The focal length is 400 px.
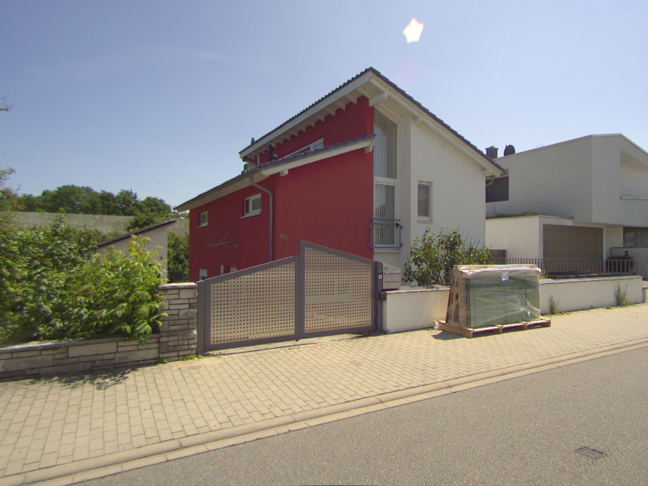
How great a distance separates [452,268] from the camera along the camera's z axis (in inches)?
287

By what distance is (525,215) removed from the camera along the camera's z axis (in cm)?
1832

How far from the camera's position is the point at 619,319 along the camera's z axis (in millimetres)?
8672

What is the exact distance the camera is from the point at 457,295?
283 inches

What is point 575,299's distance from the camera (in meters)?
10.4

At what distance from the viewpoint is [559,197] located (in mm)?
19587

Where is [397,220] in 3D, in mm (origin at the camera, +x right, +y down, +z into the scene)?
(2409, -718, 13080)

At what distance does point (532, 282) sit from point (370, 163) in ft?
20.1

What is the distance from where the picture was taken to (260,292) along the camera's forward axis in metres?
6.18

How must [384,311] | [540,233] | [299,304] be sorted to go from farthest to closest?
[540,233], [384,311], [299,304]

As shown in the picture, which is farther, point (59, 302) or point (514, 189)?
point (514, 189)

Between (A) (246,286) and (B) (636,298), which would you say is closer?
(A) (246,286)

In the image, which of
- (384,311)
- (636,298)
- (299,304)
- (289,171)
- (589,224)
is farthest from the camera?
(589,224)

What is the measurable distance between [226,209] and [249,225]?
2.55 m

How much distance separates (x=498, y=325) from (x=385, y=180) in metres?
6.66

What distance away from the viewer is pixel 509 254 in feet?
62.5

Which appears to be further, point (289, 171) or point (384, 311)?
point (289, 171)

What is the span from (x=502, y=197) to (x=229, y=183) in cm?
1738

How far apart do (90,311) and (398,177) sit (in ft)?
32.9

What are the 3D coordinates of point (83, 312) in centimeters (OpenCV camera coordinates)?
(-298, 82, 503)

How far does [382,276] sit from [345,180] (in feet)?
17.5

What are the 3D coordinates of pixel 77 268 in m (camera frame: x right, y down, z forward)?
(-3.76, 0.38, 6.23)

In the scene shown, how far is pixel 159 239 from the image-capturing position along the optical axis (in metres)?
23.3
